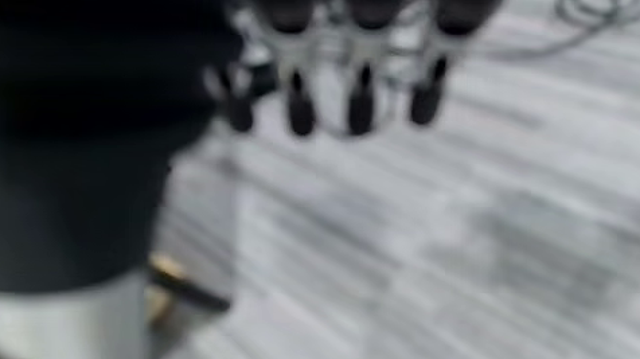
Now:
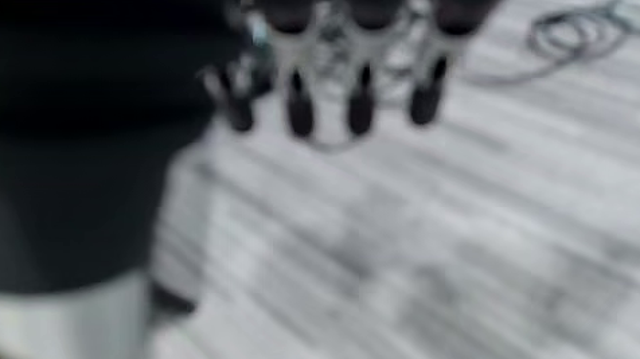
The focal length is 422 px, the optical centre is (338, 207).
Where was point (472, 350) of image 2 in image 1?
[518, 336]
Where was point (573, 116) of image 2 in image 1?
[610, 85]
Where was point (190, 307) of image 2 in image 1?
[225, 305]
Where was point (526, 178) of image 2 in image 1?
[564, 154]
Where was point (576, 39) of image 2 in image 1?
[607, 4]
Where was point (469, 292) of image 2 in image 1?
[511, 277]
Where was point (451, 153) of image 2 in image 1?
[481, 134]
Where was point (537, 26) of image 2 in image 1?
out of view
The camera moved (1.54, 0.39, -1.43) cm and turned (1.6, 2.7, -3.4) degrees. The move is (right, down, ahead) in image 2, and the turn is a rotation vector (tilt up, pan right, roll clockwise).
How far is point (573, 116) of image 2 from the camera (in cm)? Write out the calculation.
In image 1: (610, 85)
Lens distortion: small
Corrected for the turn = (610, 85) rotated by (-1.6, -2.7, 3.4) degrees = (587, 116)
Disparity in x = 587 − 573 = 14 px
Pixels from centre = 587 − 338 = 249 px
Depth = (focal length × move right − pixels from centre × move ahead) / disparity = (422 × 1.54 − 249 × (-1.43)) / 14 = (649.88 − (-356.07)) / 14 = 1005.95 / 14 = 71.9 cm
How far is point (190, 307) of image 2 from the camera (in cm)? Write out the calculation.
In image 1: (225, 305)
Lens distortion: small
Corrected for the turn = (225, 305) rotated by (-1.6, -2.7, 3.4) degrees = (196, 311)
Disparity in x = 196 − 190 = 6 px, too small to triangulate
Depth ≈ 66.9 cm
